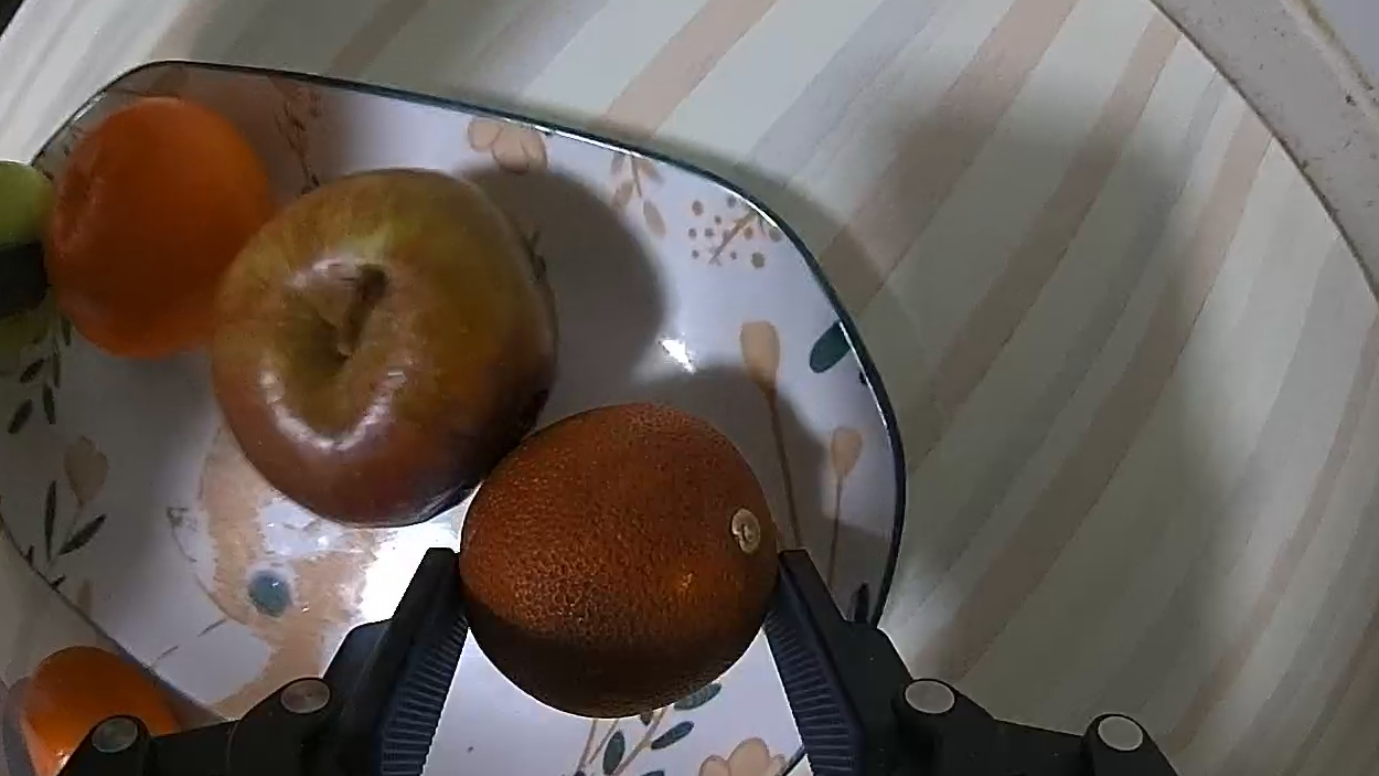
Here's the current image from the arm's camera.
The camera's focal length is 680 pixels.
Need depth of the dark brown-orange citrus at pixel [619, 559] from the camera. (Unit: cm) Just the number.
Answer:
9.2
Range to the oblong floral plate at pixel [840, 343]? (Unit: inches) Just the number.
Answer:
4.8
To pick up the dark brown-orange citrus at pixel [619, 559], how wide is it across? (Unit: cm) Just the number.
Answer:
5.0
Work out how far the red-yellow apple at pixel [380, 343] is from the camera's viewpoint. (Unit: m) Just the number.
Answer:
0.098
